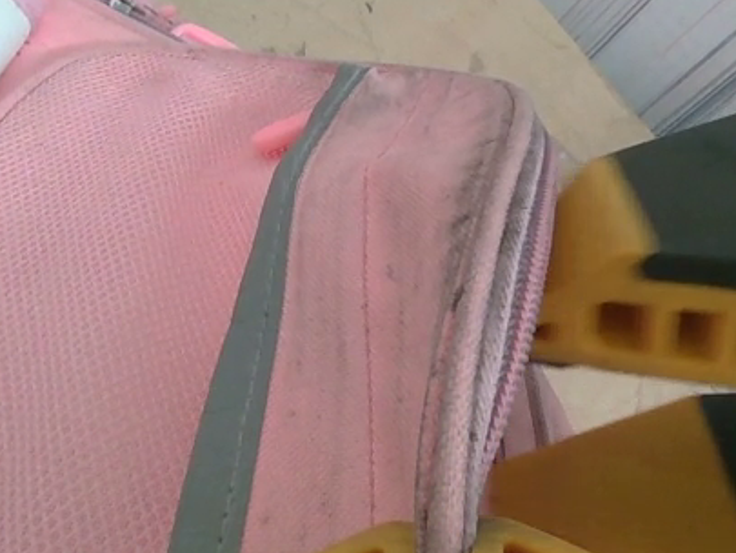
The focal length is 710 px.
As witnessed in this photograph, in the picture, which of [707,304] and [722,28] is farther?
[722,28]

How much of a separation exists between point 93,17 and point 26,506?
0.574 ft

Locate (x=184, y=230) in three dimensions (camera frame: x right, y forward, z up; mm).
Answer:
(-58, 234, 15)

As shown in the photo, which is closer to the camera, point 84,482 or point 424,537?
point 424,537

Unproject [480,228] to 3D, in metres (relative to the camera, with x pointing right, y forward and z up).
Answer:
(0.017, 0.103, 0.007)

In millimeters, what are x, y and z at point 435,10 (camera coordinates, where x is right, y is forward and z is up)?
(49, 511, 192)

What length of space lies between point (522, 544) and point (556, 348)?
49 mm

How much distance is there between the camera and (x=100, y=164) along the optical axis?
235 mm

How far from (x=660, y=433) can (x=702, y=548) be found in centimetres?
3.3

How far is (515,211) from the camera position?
0.104 m

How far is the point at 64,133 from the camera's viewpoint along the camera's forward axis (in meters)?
0.234

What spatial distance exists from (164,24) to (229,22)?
10.3 cm

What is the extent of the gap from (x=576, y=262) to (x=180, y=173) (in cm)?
16.2

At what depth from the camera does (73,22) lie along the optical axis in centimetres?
26.4

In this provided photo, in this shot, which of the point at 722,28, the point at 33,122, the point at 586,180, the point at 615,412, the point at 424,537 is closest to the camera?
the point at 424,537

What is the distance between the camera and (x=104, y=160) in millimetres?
236

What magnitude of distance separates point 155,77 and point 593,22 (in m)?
0.526

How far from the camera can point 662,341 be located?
0.113m

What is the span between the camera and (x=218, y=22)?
1.262 ft

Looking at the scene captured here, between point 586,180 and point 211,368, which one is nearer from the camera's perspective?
point 586,180

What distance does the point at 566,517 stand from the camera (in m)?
0.156

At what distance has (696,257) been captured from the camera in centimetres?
10.2

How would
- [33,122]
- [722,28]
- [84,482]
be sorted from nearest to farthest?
[84,482]
[33,122]
[722,28]
